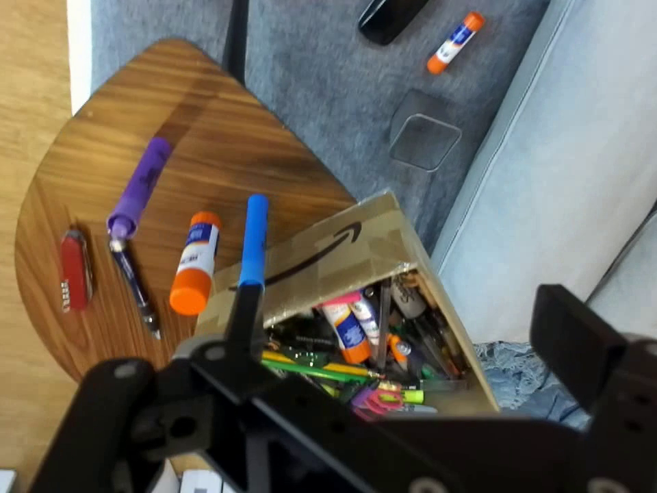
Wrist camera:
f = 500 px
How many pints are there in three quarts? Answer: Six pints
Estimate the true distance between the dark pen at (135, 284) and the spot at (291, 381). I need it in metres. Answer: 0.405
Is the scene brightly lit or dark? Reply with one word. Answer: Bright
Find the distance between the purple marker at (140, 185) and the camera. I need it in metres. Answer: 0.335
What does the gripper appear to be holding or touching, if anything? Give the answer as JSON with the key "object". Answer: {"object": "blue marker"}
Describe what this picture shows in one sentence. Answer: A black gripper is over a wooden table with markers, a pen, a glue stick and a red pocketknife, next to an open cardboard box full of stationery and a grey sofa.
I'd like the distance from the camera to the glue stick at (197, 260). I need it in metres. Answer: 0.366
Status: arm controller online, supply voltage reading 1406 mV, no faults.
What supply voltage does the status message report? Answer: The reported supply voltage is 1406 mV.
